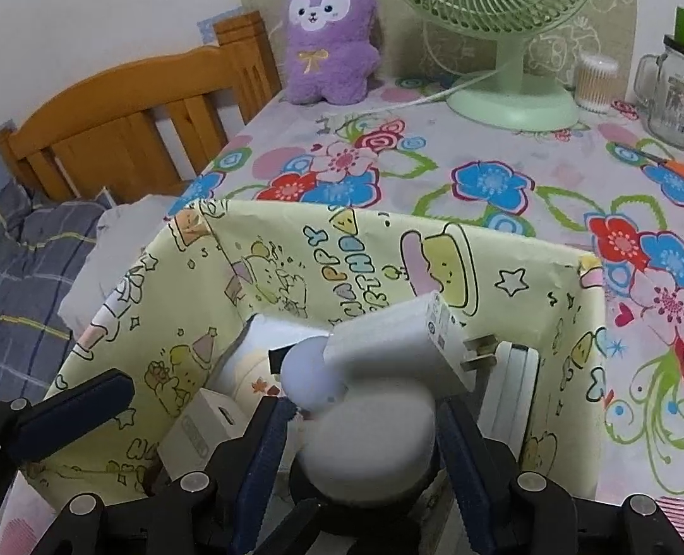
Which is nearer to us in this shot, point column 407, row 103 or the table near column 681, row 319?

The table near column 681, row 319.

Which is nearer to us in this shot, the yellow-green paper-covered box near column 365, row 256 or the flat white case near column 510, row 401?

The flat white case.

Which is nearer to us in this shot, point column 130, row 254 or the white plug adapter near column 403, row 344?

The white plug adapter near column 403, row 344.

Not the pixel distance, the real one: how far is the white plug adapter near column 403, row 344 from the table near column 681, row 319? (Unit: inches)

Approximately 8.4 in.

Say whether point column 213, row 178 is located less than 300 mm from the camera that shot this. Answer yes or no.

No.

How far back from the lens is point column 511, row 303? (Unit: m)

Approximately 0.152 m.

